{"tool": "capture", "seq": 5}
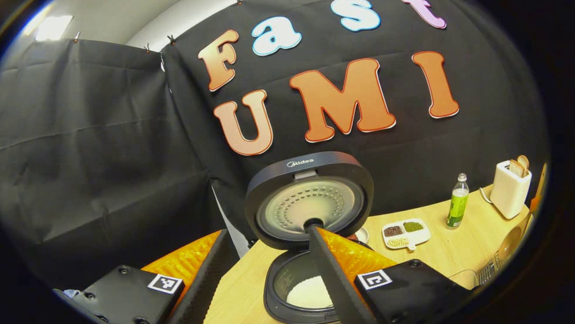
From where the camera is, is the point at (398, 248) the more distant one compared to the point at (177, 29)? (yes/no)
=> no
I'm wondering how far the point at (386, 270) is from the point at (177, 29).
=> 1.589 meters
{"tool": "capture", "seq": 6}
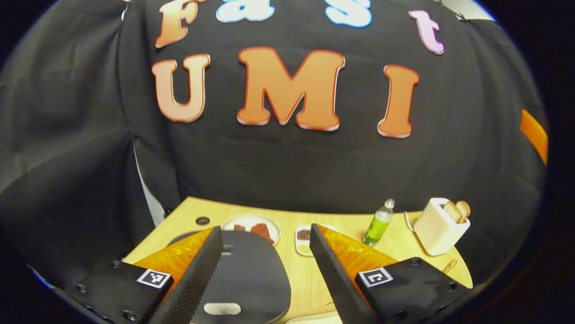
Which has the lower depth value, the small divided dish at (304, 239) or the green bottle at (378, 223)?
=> the green bottle
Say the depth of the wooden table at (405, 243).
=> 0.541 meters
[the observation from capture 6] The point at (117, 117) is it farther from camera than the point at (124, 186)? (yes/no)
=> no
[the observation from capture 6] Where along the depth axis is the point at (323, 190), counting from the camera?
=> 0.767 meters
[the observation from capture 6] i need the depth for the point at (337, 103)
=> 0.606 meters
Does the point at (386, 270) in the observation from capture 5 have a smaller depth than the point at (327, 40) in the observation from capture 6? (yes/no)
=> yes
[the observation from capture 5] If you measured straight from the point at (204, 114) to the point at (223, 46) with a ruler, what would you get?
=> 0.455 meters
